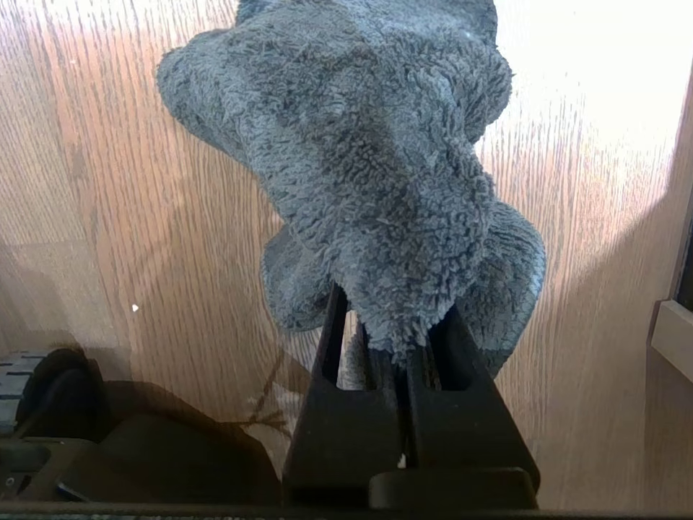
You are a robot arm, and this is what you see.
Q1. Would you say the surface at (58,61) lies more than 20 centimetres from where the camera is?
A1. Yep.

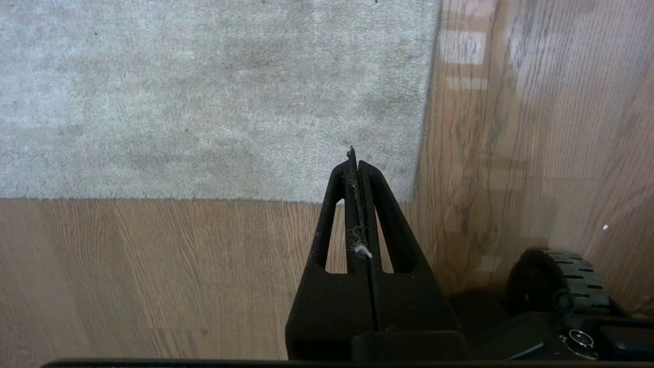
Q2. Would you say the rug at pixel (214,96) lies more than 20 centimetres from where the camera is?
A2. Yep.

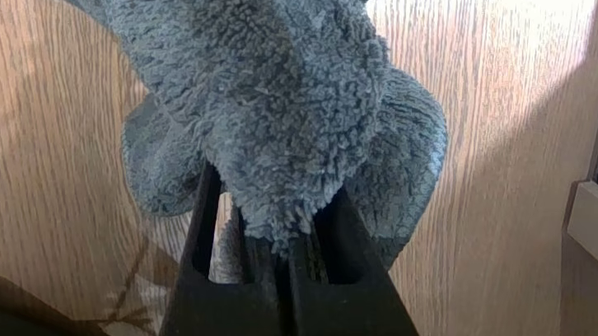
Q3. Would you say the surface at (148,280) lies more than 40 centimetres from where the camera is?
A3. Yep.

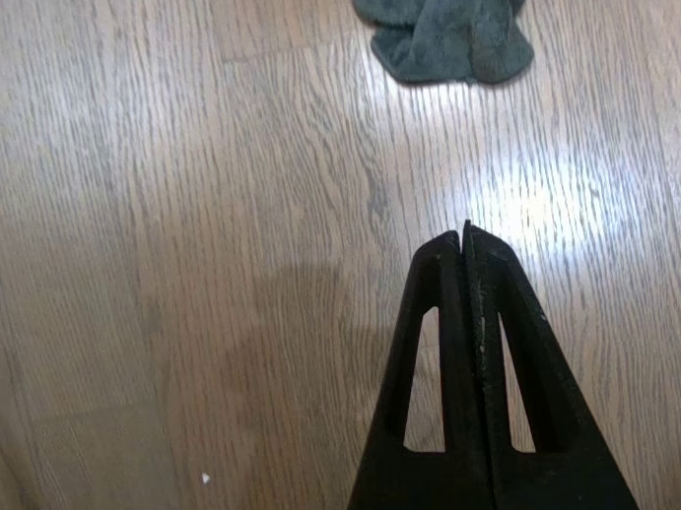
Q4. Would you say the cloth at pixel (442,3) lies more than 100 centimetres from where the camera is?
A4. Nope.

